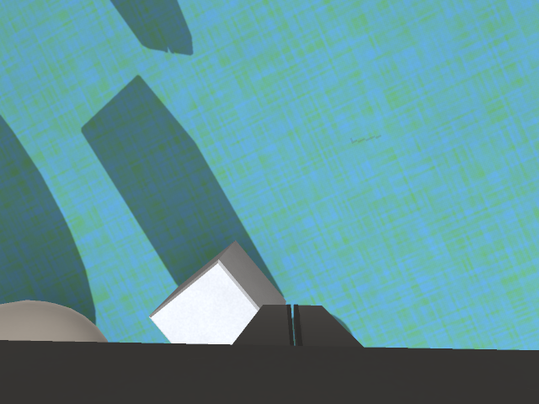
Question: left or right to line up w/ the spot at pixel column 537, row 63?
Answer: Right

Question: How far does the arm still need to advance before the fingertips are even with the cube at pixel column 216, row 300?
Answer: 0.012 m

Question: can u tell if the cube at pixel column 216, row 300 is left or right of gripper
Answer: Left

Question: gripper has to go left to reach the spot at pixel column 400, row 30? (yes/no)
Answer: No

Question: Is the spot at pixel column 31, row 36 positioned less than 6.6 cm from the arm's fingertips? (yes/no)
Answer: No

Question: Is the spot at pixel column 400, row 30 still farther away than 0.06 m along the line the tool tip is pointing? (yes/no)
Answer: No

